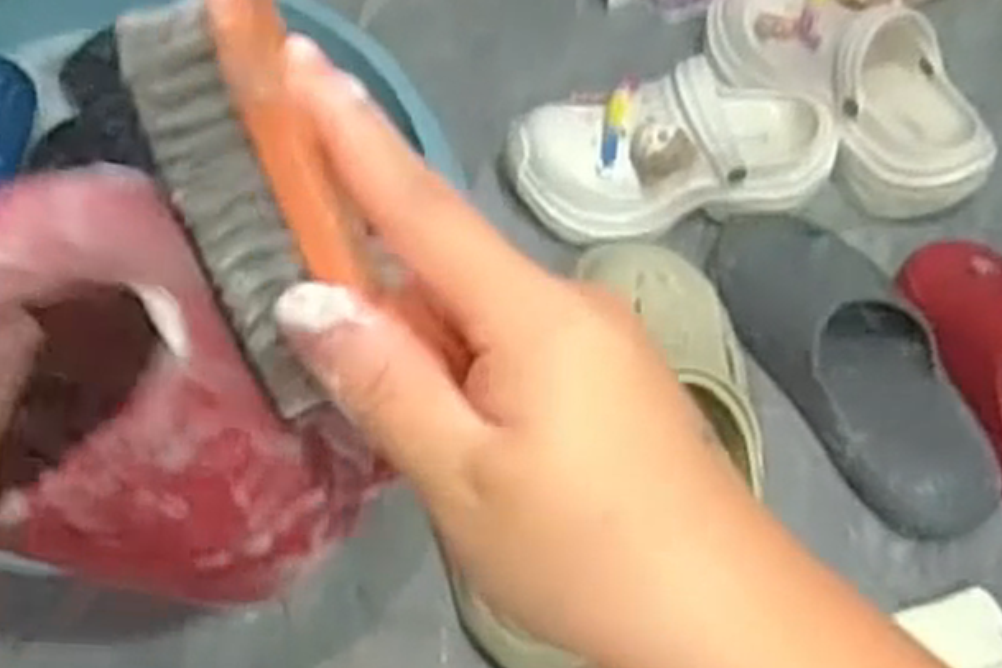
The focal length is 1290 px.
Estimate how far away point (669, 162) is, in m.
0.95
